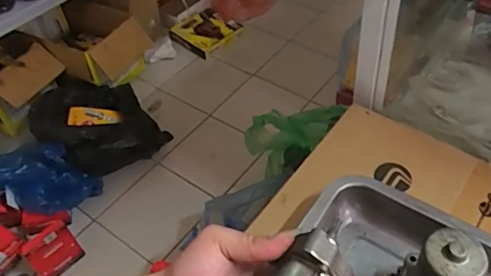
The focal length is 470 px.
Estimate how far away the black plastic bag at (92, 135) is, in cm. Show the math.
Edges: (57, 80), (128, 165)
Actual size ≈ 27.8 cm
Apparent size = √((128 - 57)² + (165 - 80)²) = 111 px
Depth = focal length · actual size / apparent size = 470 · 27.8 / 111 = 117.7 cm
